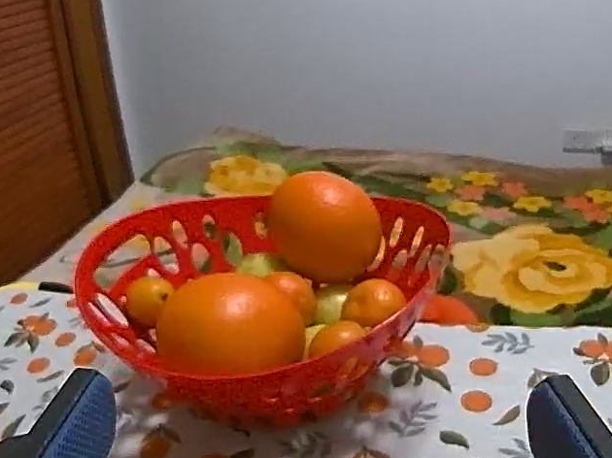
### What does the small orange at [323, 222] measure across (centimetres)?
About 8.2 centimetres.

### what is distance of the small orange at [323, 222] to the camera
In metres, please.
The small orange at [323, 222] sits about 0.411 metres away.

